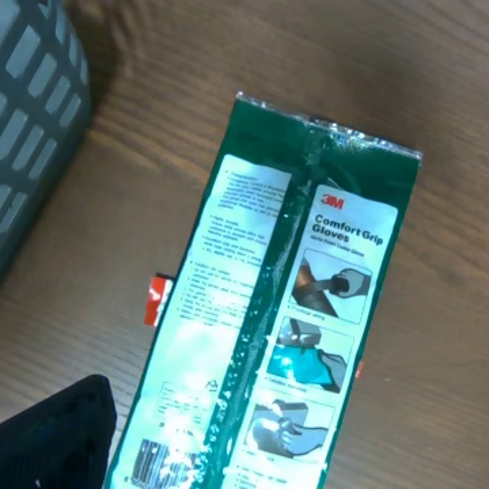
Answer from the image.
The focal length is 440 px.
As shown by the wrist cam, the gripper reaches the package at x=235, y=419 in aim by moving down.
The package at x=235, y=419 lies to the gripper's left.
The package at x=235, y=419 has a depth from the camera of 28.4 centimeters.
